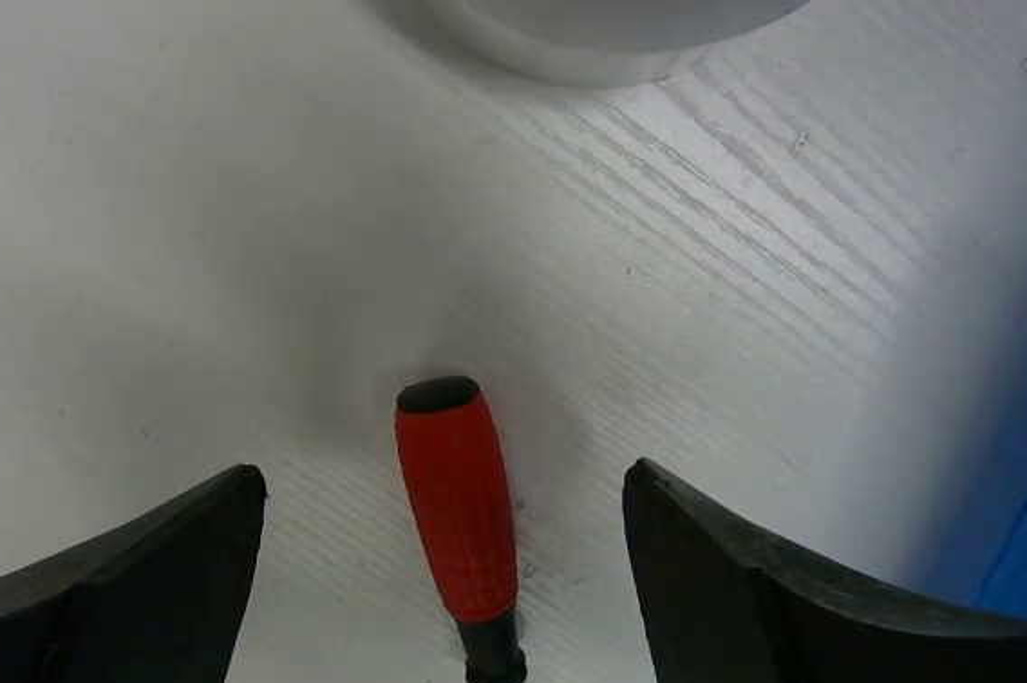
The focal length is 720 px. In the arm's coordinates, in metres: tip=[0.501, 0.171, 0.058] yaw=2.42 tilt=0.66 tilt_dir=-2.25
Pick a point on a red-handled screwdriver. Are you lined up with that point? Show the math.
Red-handled screwdriver: at (445, 429)
Spot straight below the gripper: (443, 466)
Error right in the image ≈ 0.000 m
Error up in the image ≈ 0.007 m
Image right, in the arm's axes = (cos(yaw), sin(yaw)) = (cos(2.42), sin(2.42)) = (-0.751, 0.661)
Image up, in the arm's axes = (-sin(yaw), cos(yaw)) = (-0.661, -0.751)
Move = error right · image right + error up · image up = 0.000 · (-0.751, 0.661) + 0.007 · (-0.661, -0.751) = (-0.005, -0.005) m
Target = tip + move = (0.501, 0.171) + (-0.005, -0.005) = (0.496, 0.166) m
Distance to move = √((-0.005)² + (-0.005)²) = 0.007 m
Lined up (within 0.02 m)? 0.007 < 0.02, so yes
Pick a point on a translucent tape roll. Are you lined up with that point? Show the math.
Translucent tape roll: at (565, 18)
Spot straight below the gripper: (443, 466)
Error right in the image ≈ 0.022 m
Error up in the image ≈ 0.081 m
Image right, in the arm's axes = (cos(yaw), sin(yaw)) = (cos(2.42), sin(2.42)) = (-0.751, 0.661)
Image up, in the arm's axes = (-sin(yaw), cos(yaw)) = (-0.661, -0.751)
Move = error right · image right + error up · image up = 0.022 · (-0.751, 0.661) + 0.081 · (-0.661, -0.751) = (-0.070, -0.046) m
Target = tip + move = (0.501, 0.171) + (-0.070, -0.046) = (0.431, 0.125) m
Distance to move = √((-0.070)² + (-0.046)²) = 0.084 m
Lined up (within 0.02 m)? 0.084 ≥ 0.02, so no
